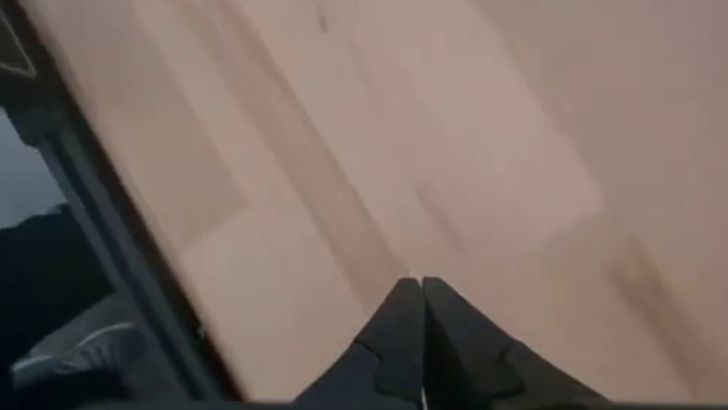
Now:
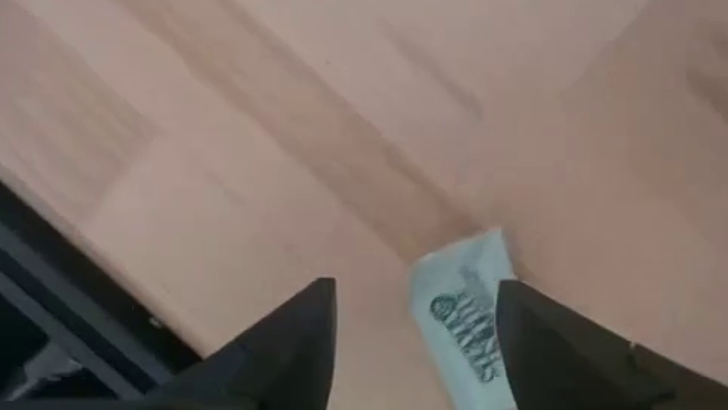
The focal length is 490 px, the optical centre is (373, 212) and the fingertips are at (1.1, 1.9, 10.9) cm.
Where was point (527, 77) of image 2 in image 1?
[500, 235]
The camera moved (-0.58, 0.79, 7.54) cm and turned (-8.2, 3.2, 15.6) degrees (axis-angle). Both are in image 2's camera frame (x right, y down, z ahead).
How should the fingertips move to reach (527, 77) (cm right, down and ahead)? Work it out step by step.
In image 1: (500, 235)
Lens distortion: small
With the camera's turn undone = (500, 235) rotated by (8.2, -3.2, -15.6) degrees = (464, 134)
Parallax in x = 464 - 527 = -63 px
Pixels from centre = 464 - 373 = 91 px
Depth = (focal length * move right - pixels from centre * move ahead) / parallax = (490 * (-0.58) - 91 * 7.54) / (-63) = (-284.2 - 686.14) / (-63) = -970.34 / (-63) = 15.4 cm
Right of the camera = (x - centre x) * depth / focal length = (527 - 373) * 15.4 / 490 = 4.8 cm
Down from the camera = (y - centre y) * depth / focal length = (77 - 212) * 15.4 / 490 = -4.2 cm
From the fingertips = (right, down, depth) - fingertips = (4.8, -4.2, 15.4) - (1.1, 1.9, 10.9) = (3.7, -6.1, 4.5) cm
Would closing now pinch that exact spot? no
